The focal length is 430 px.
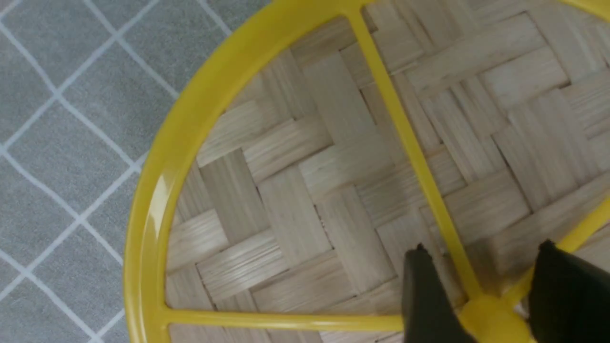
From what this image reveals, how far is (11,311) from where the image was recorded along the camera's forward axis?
20.4cm

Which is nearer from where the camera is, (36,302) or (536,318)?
(536,318)

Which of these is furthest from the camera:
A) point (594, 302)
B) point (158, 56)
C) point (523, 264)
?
point (158, 56)

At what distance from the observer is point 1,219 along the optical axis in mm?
201

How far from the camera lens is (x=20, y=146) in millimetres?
199

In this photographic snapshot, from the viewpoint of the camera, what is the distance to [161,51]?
0.196 meters

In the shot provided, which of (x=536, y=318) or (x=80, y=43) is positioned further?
(x=80, y=43)

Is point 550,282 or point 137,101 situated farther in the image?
point 137,101

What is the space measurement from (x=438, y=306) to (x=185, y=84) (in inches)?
5.96

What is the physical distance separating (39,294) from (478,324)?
0.192m

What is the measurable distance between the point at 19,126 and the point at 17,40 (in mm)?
39

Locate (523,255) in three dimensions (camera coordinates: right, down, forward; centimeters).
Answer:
(6.7, 2.5, 13.3)

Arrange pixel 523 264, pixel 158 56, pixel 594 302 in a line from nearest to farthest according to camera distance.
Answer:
pixel 594 302
pixel 523 264
pixel 158 56

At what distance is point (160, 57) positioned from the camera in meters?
0.196

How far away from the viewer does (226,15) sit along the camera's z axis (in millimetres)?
194

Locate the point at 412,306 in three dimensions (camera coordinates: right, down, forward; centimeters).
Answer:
(2.2, 2.7, 8.8)

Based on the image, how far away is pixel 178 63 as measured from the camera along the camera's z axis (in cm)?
19.6

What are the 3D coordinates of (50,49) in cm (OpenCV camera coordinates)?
(-11.6, -5.7, 19.7)

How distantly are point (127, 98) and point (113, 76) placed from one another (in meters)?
0.012

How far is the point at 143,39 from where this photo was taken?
195 millimetres

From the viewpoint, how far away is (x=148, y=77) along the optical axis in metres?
0.196

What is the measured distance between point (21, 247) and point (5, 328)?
0.042m
